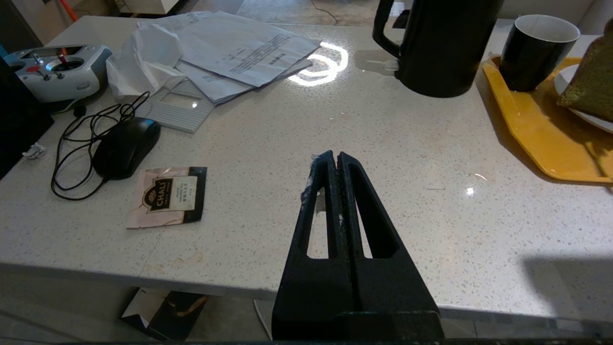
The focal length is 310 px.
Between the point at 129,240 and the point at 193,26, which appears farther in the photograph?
the point at 193,26

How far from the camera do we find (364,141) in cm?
46.9

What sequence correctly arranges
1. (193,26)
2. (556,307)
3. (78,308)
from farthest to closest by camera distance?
(78,308) → (193,26) → (556,307)

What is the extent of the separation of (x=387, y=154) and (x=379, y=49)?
0.297 metres

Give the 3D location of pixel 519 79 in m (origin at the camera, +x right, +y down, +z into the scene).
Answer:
(0.359, -0.164, 0.516)

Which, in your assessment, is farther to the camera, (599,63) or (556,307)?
(599,63)

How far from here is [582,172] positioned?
42.3cm

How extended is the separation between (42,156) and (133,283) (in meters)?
0.272

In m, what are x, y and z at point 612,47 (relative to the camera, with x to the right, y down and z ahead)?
(0.392, -0.166, 0.395)

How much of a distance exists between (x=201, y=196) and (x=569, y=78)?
621 mm

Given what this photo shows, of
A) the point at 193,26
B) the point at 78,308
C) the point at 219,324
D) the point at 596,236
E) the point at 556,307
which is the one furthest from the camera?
the point at 219,324

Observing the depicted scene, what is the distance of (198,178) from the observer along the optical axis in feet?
1.375

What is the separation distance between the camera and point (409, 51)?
0.514 metres

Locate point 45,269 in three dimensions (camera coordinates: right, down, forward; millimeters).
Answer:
(-305, 108, 358)

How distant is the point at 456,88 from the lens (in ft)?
1.714

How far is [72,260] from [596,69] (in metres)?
0.714

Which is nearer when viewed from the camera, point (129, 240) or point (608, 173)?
point (129, 240)

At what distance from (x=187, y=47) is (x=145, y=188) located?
356mm

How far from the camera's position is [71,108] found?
517mm

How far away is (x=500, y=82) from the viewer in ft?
1.672

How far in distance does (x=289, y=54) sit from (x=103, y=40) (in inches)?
16.36

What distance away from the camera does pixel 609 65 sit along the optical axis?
1.333 feet

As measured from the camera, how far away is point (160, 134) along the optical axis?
18.77 inches
